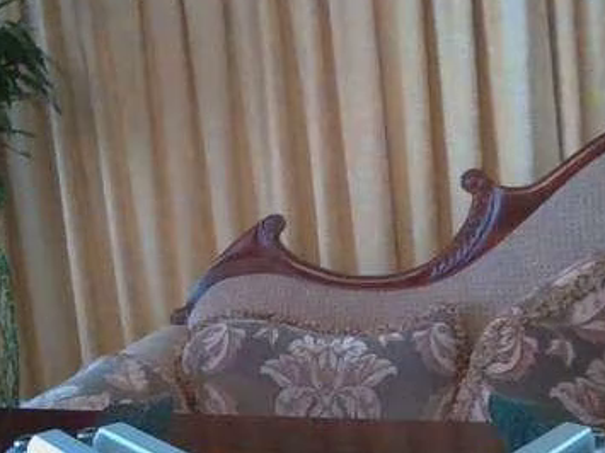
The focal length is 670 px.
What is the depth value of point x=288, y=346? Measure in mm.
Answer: Around 1622 mm.
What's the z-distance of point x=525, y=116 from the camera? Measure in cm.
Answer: Around 209.3 cm.
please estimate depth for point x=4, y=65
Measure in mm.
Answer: Around 2101 mm.
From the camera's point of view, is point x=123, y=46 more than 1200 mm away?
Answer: Yes.
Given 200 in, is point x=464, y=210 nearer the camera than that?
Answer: Yes.
